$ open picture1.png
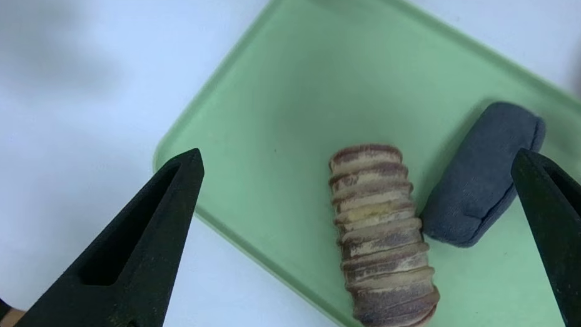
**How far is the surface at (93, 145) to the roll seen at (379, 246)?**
It's about 28.9 cm.

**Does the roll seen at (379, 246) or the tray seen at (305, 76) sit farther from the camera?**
That would be the tray.

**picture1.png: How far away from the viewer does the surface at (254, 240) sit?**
The surface at (254, 240) sits about 35.4 cm away.

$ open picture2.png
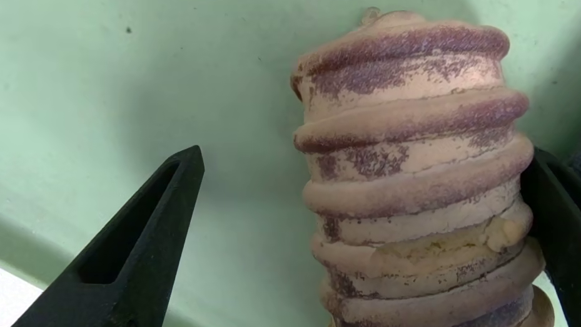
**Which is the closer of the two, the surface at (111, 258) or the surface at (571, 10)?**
The surface at (111, 258), by the look of it.

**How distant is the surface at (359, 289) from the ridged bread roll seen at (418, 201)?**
Just about 3.0 cm.

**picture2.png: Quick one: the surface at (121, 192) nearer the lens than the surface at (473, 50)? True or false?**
false

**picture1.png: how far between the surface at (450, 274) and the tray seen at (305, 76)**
approx 21.6 cm

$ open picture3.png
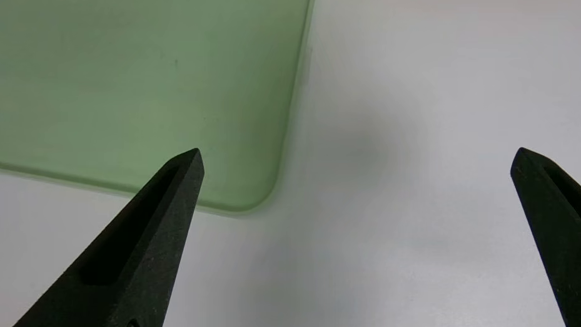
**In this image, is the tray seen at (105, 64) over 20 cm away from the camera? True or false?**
true

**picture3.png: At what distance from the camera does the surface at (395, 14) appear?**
32.0 cm, roughly.

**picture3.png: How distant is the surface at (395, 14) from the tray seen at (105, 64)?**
~24.8 cm

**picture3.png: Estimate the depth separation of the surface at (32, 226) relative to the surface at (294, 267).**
The surface at (32, 226) sits 5.1 cm further back.

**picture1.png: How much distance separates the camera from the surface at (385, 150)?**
The surface at (385, 150) sits about 31.7 cm away.

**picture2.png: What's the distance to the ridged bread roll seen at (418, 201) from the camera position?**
Estimated at 9.2 cm.

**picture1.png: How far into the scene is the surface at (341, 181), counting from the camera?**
Maybe 31.6 cm.

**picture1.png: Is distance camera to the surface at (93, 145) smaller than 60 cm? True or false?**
true

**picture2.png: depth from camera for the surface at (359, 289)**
Maybe 10.6 cm.

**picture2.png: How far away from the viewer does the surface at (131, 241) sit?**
It's about 8.9 cm away.

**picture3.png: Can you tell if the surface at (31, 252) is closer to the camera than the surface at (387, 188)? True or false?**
false

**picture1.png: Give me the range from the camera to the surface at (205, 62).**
The surface at (205, 62) sits about 40.7 cm away.

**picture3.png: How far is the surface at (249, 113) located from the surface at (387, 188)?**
That's roughly 12.4 cm.

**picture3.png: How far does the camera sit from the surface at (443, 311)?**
Maybe 28.0 cm.

